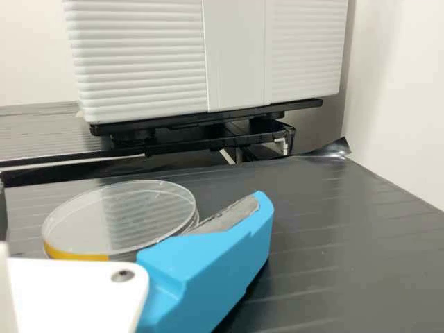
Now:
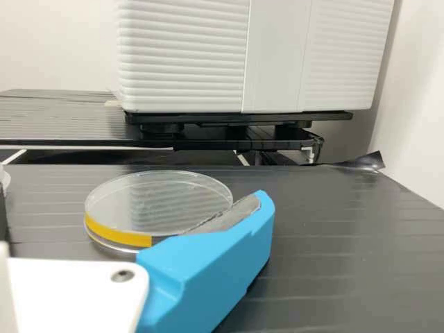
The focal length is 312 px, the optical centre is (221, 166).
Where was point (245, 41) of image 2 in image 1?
[203, 41]
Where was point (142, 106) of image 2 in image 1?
[104, 117]
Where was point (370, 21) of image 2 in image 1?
[327, 6]
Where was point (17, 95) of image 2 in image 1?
out of view
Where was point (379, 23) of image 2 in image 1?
[336, 8]
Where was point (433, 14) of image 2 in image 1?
out of view
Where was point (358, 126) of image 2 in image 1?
[330, 111]
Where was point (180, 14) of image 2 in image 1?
[131, 19]
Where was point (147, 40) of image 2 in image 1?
[100, 49]
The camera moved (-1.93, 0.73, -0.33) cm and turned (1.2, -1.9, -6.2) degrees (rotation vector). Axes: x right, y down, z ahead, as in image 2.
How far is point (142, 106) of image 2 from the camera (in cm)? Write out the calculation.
Same point in image 1: (104, 117)
Lens distortion: small
With the camera's turn undone = (104, 117) rotated by (-1.2, 1.9, 6.2) degrees = (122, 113)
Shift in x = 122 - 142 = -20 px
Pixels from centre = 122 - 221 = -99 px
Depth = (focal length × move right - pixels from centre × move ahead) / shift = (312 × (-1.93) - (-99) × (-0.33)) / (-20) = (-602.16 - 32.67) / (-20) = -634.83 / (-20) = 31.7 cm
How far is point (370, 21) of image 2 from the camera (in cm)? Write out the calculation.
Same point in image 1: (327, 6)
Lens distortion: small
With the camera's turn undone = (327, 6) rotated by (-1.2, 1.9, 6.2) degrees = (354, 25)
Shift in x = 354 - 370 = -16 px
Pixels from centre = 354 - 221 = 133 px
Depth = (focal length × move right - pixels from centre × move ahead) / shift = (312 × (-1.93) - 133 × (-0.33)) / (-16) = (-602.16 - (-43.89)) / (-16) = -558.27 / (-16) = 34.9 cm
